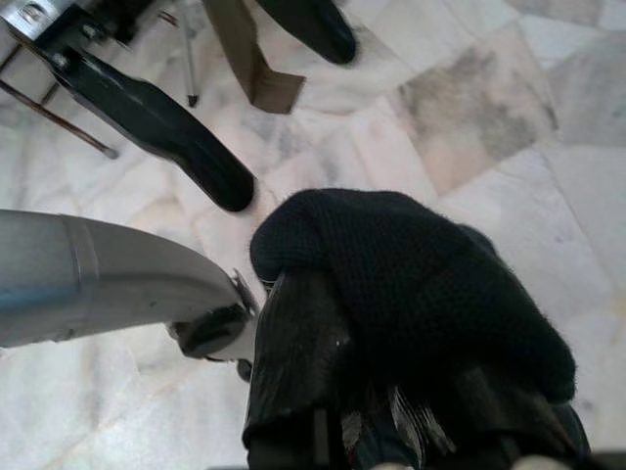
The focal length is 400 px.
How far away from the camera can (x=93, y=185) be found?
1.061 meters

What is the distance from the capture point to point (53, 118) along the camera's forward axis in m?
1.057

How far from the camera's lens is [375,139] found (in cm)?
90.2

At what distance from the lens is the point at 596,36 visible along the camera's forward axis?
89.5 centimetres

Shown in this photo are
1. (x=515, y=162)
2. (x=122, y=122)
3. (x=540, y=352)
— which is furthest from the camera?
(x=515, y=162)

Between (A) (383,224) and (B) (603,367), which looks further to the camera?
(B) (603,367)

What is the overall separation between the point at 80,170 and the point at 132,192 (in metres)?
0.204

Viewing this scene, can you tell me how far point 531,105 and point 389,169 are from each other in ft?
1.103

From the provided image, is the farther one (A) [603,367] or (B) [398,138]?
(B) [398,138]

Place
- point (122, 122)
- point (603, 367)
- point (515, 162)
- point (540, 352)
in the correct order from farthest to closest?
point (515, 162) > point (603, 367) > point (122, 122) > point (540, 352)

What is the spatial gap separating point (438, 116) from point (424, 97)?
0.061 m

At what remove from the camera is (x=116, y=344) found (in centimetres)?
88.6

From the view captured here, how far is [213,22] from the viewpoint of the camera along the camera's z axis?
82.6 cm

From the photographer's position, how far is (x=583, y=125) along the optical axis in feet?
2.693

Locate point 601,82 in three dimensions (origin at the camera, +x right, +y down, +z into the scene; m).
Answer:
(0.616, -0.313, 0.851)

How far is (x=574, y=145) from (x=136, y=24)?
2.936ft

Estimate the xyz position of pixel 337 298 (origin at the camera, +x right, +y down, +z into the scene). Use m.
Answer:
(0.004, 0.011, 0.061)

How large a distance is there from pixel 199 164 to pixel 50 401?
99.6 centimetres

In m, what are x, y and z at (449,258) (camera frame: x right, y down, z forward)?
(0.021, 0.005, 0.062)

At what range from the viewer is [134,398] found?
83.1 cm

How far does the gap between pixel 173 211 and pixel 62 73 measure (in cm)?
87.6

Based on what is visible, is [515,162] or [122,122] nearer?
[122,122]

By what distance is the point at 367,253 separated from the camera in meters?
0.062
